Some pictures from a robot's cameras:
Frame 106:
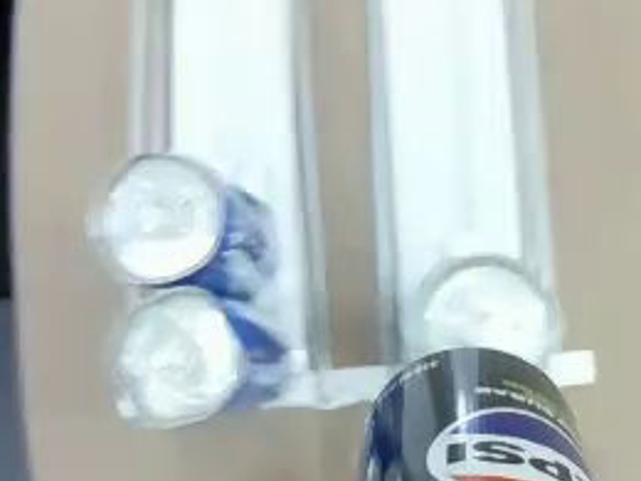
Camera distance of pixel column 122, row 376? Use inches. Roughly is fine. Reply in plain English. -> Its depth is about 13 inches.
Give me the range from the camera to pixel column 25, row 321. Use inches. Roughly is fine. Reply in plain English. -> I'd say 19 inches.
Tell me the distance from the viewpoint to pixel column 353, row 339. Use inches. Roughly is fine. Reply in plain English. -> The depth is 18 inches.
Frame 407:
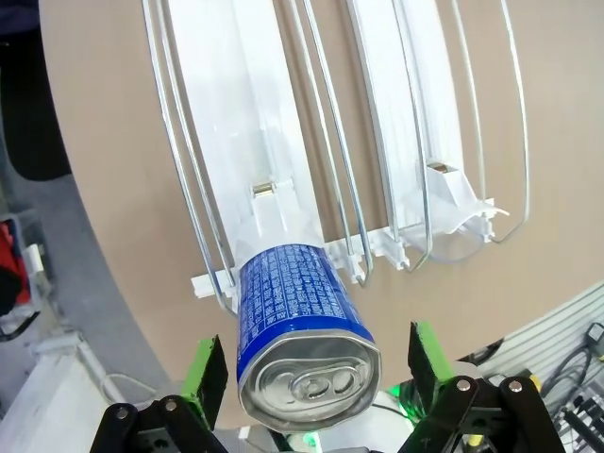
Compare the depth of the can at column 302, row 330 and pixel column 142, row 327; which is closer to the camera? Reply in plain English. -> Closer: the can at column 302, row 330
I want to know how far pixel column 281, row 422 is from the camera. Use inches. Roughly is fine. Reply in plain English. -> Approximately 5 inches.
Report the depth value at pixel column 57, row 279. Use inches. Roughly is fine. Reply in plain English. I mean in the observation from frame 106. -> Looks like 19 inches.
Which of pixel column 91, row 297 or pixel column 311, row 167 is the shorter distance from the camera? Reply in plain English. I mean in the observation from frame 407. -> Pixel column 311, row 167 sits closer.
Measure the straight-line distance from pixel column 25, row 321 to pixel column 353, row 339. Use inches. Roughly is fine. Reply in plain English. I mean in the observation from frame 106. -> approx 7 inches
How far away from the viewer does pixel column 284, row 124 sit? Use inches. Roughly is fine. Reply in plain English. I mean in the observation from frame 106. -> It's roughly 19 inches from the lens.
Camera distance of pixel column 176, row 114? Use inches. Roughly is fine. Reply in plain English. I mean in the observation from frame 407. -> Close to 8 inches.
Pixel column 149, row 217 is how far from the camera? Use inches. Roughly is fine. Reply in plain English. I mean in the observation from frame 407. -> 9 inches, roughly.
